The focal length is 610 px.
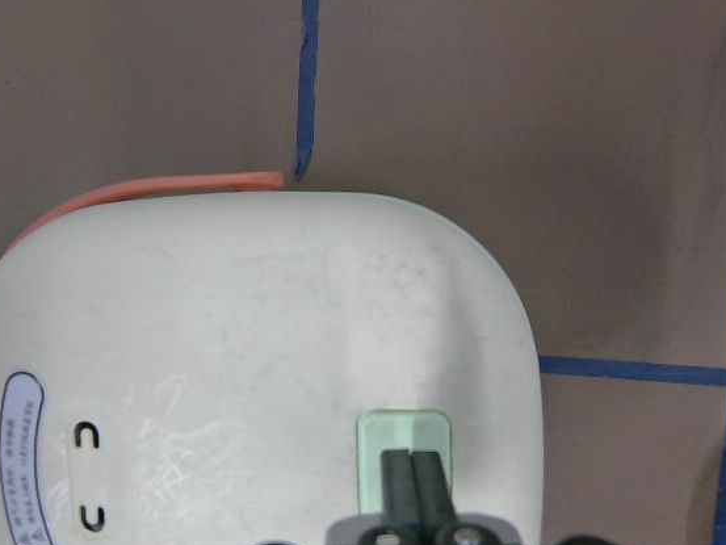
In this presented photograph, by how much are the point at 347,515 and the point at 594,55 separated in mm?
265

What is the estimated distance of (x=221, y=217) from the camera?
175mm

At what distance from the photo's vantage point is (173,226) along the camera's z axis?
175 mm

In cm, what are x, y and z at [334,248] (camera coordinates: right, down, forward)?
(-0.8, -0.6, 16.5)

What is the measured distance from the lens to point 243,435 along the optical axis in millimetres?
168

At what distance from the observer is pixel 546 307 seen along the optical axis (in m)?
0.333

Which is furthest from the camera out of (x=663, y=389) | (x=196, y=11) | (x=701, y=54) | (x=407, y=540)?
(x=196, y=11)

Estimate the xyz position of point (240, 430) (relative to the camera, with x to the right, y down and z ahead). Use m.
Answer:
(-0.034, 0.043, 0.168)

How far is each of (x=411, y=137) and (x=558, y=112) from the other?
7.9cm

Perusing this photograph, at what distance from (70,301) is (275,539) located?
0.293 ft

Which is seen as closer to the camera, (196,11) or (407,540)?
(407,540)

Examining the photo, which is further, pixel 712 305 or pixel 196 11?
pixel 196 11

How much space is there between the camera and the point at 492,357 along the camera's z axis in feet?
0.542

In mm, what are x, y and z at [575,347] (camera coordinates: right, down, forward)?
(117, 41, 333)

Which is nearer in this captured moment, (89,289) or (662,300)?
(89,289)

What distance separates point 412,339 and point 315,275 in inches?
1.23

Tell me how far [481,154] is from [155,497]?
237mm

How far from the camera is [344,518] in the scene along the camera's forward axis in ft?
0.552

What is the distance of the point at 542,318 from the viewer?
13.15 inches

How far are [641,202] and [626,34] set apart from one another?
0.088 meters

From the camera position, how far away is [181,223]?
0.175m

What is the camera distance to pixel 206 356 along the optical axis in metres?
0.169

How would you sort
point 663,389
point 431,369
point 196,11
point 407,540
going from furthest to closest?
point 196,11 > point 663,389 > point 431,369 > point 407,540
